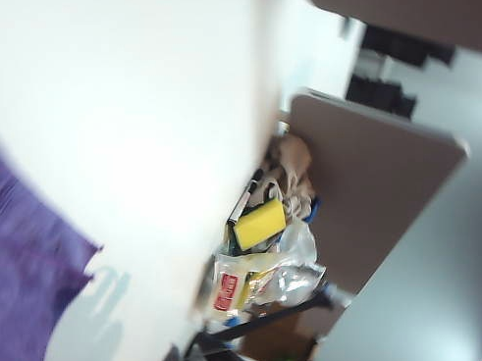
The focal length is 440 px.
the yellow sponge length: 11 cm
